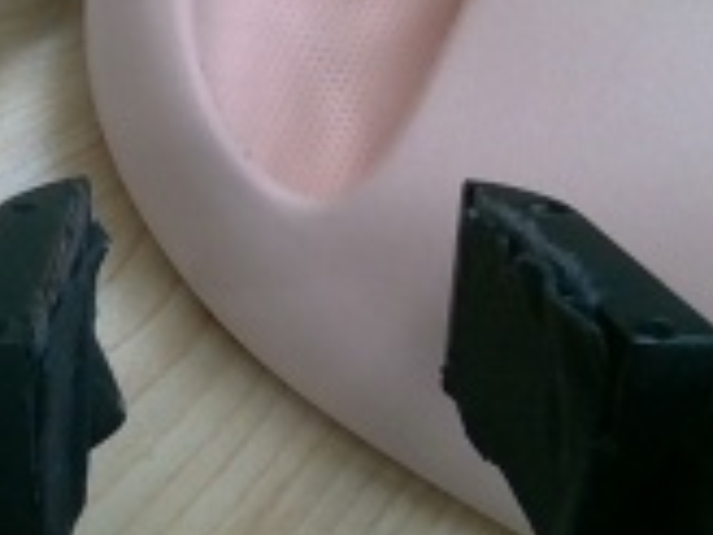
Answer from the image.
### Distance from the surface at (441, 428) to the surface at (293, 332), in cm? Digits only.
2.7

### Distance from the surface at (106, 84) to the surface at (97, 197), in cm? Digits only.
2.4

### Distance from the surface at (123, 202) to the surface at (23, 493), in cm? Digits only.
10.3

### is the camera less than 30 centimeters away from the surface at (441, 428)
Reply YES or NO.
YES

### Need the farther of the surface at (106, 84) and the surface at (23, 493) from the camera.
surface at (106, 84)

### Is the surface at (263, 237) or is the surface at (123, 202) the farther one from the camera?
surface at (123, 202)

